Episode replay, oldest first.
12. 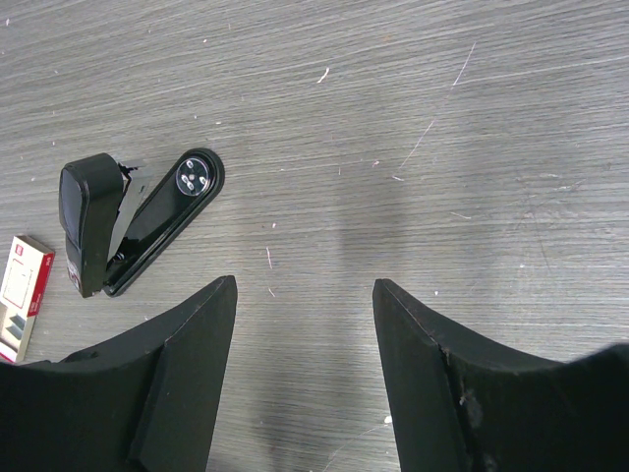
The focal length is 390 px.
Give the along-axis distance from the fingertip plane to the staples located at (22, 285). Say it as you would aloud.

Twelve centimetres.

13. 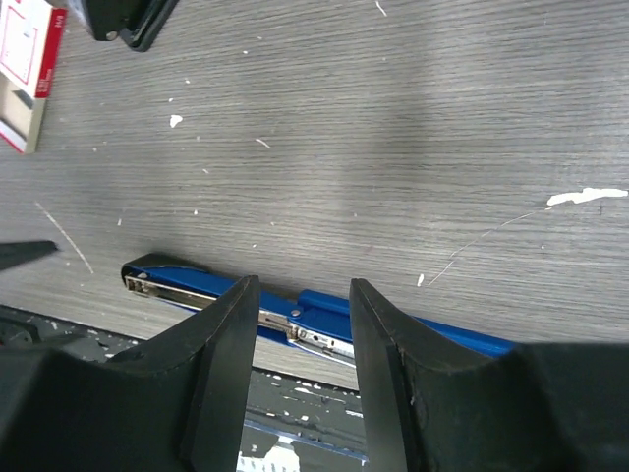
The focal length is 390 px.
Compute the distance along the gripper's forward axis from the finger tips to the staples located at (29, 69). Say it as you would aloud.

Eighteen centimetres.

